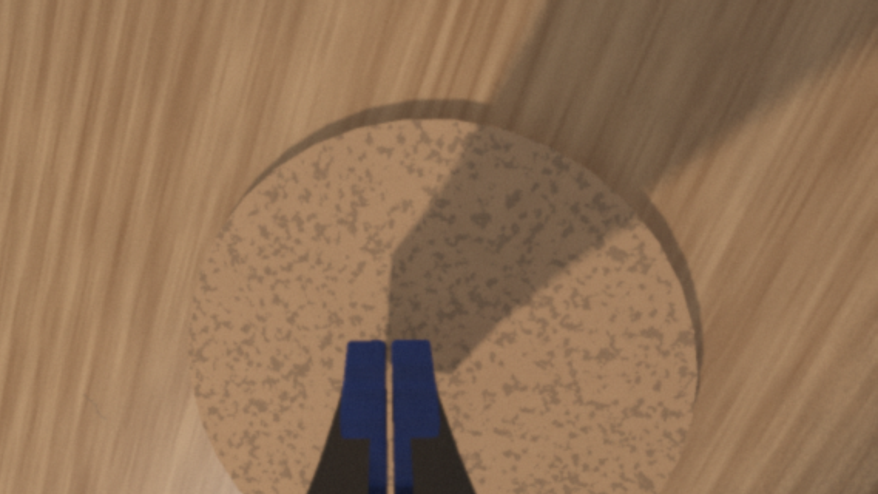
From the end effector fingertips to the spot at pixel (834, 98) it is 3.7 inches.
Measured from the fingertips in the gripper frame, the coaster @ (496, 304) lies 0.8 inches right, 0.5 inches up and 0.4 inches forward.
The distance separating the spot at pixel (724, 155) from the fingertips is 2.9 inches.
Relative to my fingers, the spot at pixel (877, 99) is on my right.
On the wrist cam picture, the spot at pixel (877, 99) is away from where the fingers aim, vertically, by 2.0 inches up.
